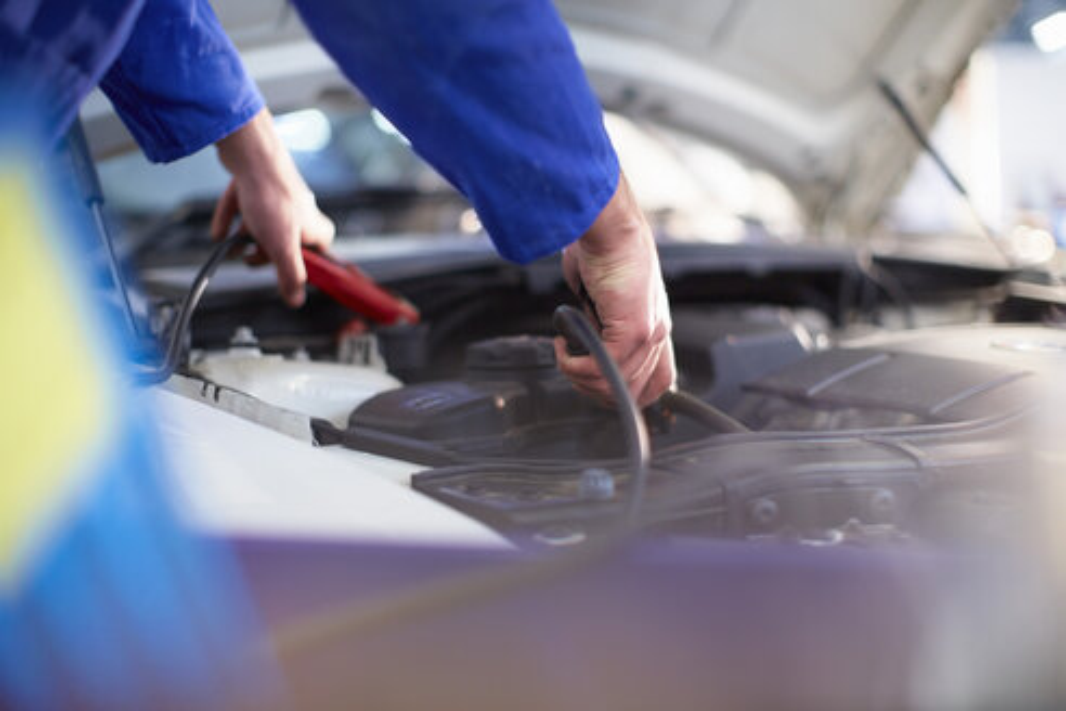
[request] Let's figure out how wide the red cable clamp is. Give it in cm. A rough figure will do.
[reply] 3 centimeters
